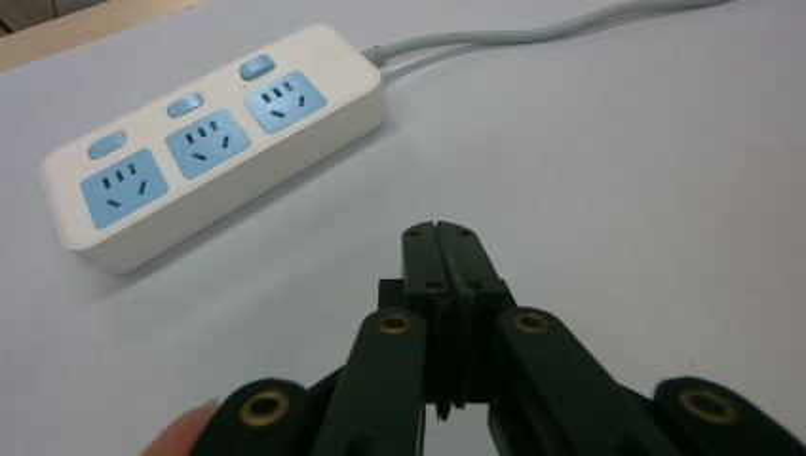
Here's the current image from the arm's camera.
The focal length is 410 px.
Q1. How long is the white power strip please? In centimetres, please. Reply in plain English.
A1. My estimate is 16.4cm.

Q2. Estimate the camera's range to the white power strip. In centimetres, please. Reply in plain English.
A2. The camera is 18.9cm from the white power strip.

